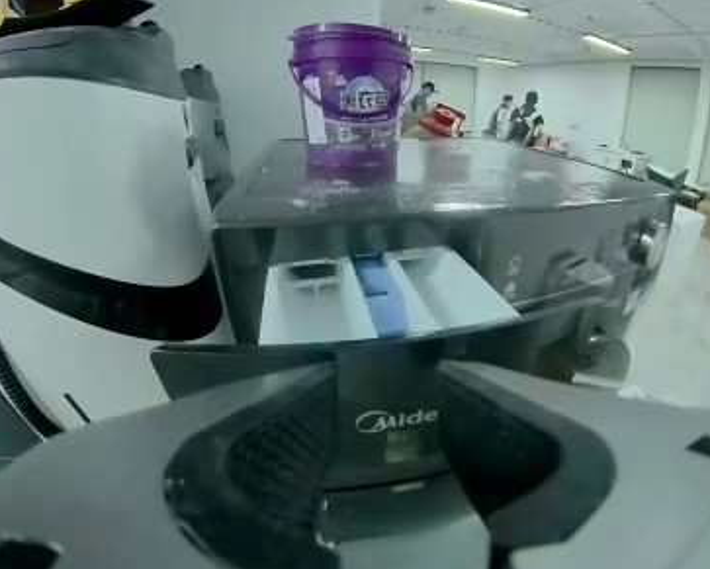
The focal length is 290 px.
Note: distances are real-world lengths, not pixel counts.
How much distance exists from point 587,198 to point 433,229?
0.19m

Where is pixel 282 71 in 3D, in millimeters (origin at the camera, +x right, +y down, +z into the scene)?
(-395, -1055, 1225)

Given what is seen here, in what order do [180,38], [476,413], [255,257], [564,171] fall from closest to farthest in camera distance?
[476,413] < [255,257] < [564,171] < [180,38]

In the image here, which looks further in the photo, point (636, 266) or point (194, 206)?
point (194, 206)

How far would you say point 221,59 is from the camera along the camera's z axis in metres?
1.12

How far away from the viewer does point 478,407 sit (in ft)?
0.31

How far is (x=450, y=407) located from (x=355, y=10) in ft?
6.01

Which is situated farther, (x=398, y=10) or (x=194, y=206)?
(x=398, y=10)

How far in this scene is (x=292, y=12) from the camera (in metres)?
1.08

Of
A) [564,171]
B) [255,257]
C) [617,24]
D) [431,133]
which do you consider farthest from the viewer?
[617,24]

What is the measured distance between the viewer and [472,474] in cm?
10.1

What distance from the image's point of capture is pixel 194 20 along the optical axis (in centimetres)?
97.8

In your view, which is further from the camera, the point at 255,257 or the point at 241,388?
the point at 255,257

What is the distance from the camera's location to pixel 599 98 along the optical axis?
3.67 meters

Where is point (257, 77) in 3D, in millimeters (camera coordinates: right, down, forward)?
(-519, -1006, 1208)

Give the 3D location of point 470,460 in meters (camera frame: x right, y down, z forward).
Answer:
(0.041, 0.068, 0.103)

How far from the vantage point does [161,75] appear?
347mm

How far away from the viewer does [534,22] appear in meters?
2.81

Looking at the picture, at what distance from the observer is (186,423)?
7.7cm

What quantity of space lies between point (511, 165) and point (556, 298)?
9.26 inches

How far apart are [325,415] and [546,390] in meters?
0.08

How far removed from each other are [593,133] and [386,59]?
6.30 metres

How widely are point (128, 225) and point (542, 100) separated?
6.82 meters
